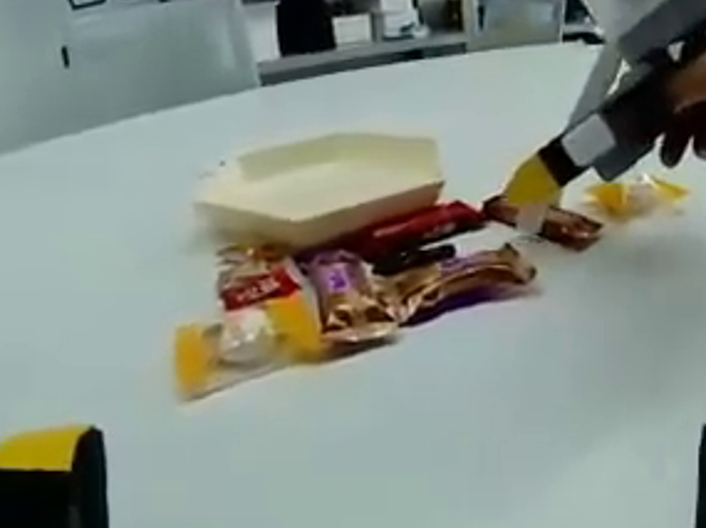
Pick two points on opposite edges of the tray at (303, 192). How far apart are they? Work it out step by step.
Physical span ≈ 20.1 cm
Opposite edges: (203, 213), (439, 166)
Span in pixels = √((439 - 203)² + (213 - 166)²) = 241 px
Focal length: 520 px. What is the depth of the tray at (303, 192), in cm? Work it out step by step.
Distance from the camera = focal length · physical span / span in pixels = 520 · 20.1 / 241 = 43.4 cm
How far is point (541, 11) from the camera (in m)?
2.507
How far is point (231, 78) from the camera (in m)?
1.164
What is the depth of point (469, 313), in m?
0.277
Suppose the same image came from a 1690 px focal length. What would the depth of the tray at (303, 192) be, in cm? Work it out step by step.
Distance from the camera = focal length · physical span / span in pixels = 1690 · 20.1 / 241 = 141.0 cm
